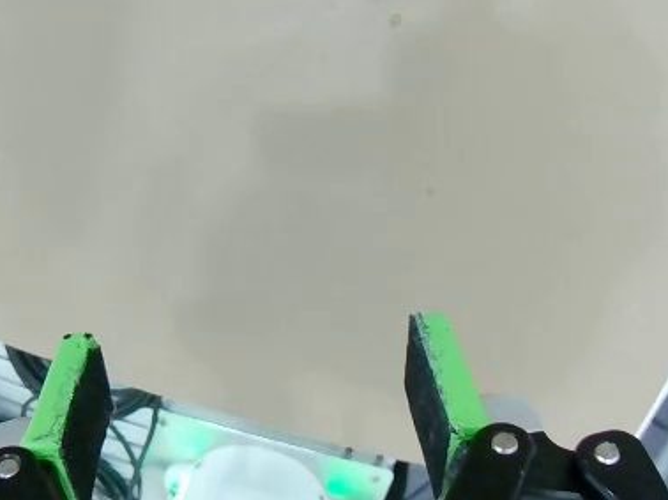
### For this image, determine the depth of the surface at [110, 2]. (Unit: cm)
30.2 centimeters.

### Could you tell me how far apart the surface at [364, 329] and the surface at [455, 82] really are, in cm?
15.0 centimeters.

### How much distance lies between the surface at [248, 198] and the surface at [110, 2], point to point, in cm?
12.9 centimeters.

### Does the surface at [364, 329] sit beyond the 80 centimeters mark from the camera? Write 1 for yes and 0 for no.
0

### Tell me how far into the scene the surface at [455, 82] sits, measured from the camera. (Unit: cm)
30.8 centimeters.

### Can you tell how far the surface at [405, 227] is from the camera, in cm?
34.3 centimeters.

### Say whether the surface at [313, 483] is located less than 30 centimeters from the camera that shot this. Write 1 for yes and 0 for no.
0

